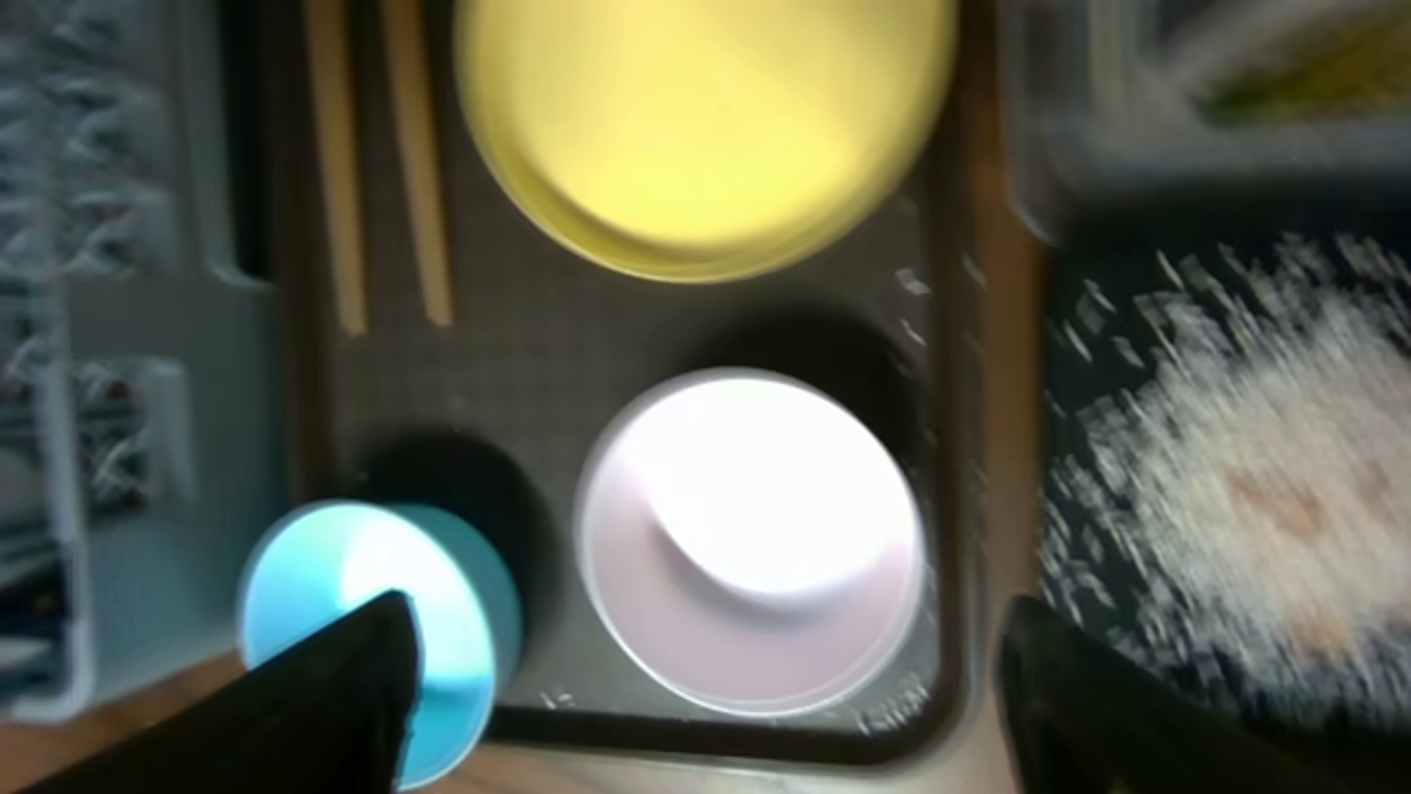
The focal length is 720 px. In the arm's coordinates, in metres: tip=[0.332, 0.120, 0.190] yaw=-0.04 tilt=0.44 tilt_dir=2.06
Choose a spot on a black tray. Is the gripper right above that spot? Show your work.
Black tray: at (453, 417)
Going straight down, the gripper lands at: (814, 462)
Error right in the picture ≈ -0.164 m
Error up in the picture ≈ 0.012 m
Picture right, in the arm's axes = (cos(yaw), sin(yaw)) = (cos(-0.04), sin(-0.04)) = (0.999, -0.040)
Picture up, in the arm's axes = (-sin(yaw), cos(yaw)) = (0.040, 0.999)
Move = error right · picture right + error up · picture up = -0.164 · (0.999, -0.040) + 0.012 · (0.040, 0.999) = (-0.163, 0.019) m
New position = tip + move = (0.332, 0.120) + (-0.163, 0.019) = (0.169, 0.139) m
Distance to move = √((-0.163)² + 0.019²) = 0.164 m
Lined up (within 0.02 m)? 0.164 ≥ 0.02, so no
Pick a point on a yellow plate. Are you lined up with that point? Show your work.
Yellow plate: at (697, 129)
Going straight down, the gripper lands at: (814, 462)
Error right in the picture ≈ -0.048 m
Error up in the picture ≈ 0.132 m
Picture right, in the arm's axes = (cos(yaw), sin(yaw)) = (cos(-0.04), sin(-0.04)) = (0.999, -0.040)
Picture up, in the arm's axes = (-sin(yaw), cos(yaw)) = (0.040, 0.999)
Move = error right · picture right + error up · picture up = -0.048 · (0.999, -0.040) + 0.132 · (0.040, 0.999) = (-0.043, 0.134) m
New position = tip + move = (0.332, 0.120) + (-0.043, 0.134) = (0.289, 0.254) m
Distance to move = √((-0.043)² + 0.134²) = 0.141 m
Lined up (within 0.02 m)? 0.141 ≥ 0.02, so no
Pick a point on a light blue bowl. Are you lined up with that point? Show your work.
Light blue bowl: at (345, 550)
Going straight down, the gripper lands at: (814, 462)
Error right in the picture ≈ -0.213 m
Error up in the picture ≈ -0.049 m
Picture right, in the arm's axes = (cos(yaw), sin(yaw)) = (cos(-0.04), sin(-0.04)) = (0.999, -0.040)
Picture up, in the arm's axes = (-sin(yaw), cos(yaw)) = (0.040, 0.999)
Move = error right · picture right + error up · picture up = -0.213 · (0.999, -0.040) + (-0.049) · (0.040, 0.999) = (-0.215, -0.040) m
New position = tip + move = (0.332, 0.120) + (-0.215, -0.040) = (0.117, 0.080) m
Distance to move = √((-0.215)² + (-0.040)²) = 0.219 m
Lined up (within 0.02 m)? 0.219 ≥ 0.02, so no
